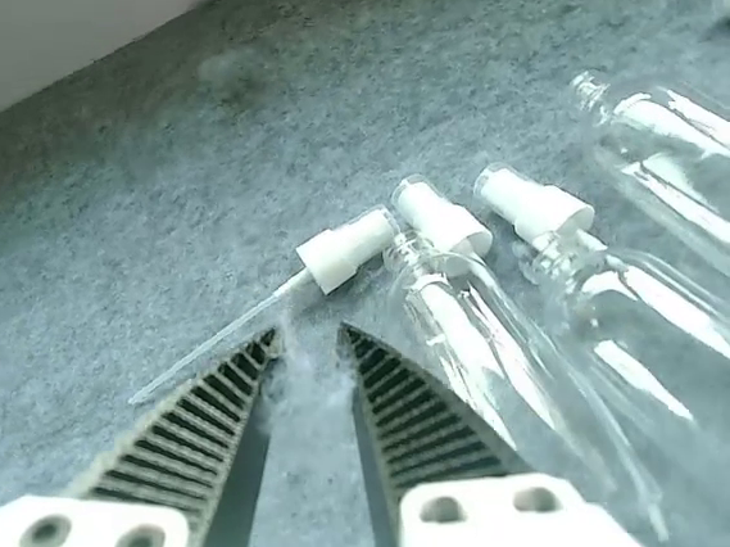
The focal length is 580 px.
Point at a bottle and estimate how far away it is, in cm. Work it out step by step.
Position in the image: (643, 334)
Edge pixels: (581, 376), (704, 291)
Span in pixels = sqrt((704 - 581)^2 + (376 - 291)^2) = 150 px
Actual span ≈ 4.9 cm
Distance = focal length * actual span / span in pixels = 580 * 4.9 / 150 = 18.9 cm
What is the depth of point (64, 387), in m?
0.281
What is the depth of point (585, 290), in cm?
17.6
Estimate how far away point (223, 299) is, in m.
0.270
